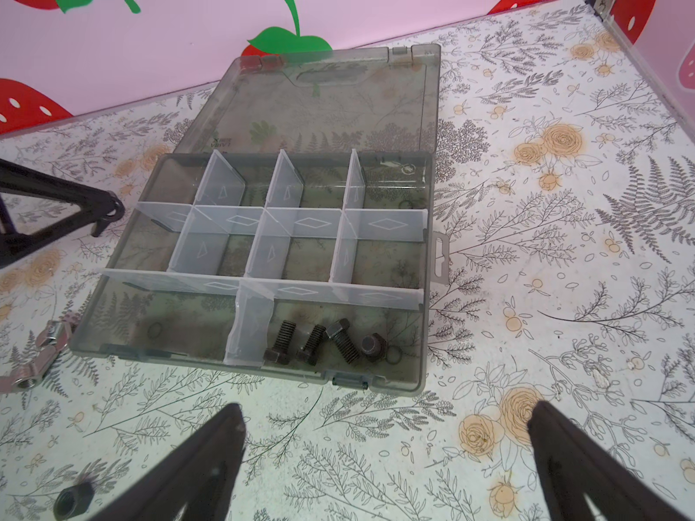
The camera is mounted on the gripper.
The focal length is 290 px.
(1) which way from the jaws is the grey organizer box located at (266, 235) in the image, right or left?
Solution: left
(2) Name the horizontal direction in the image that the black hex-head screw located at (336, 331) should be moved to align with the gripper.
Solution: right
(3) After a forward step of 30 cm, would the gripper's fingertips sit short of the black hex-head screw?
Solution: nope
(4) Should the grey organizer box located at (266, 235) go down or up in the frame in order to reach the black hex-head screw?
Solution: down
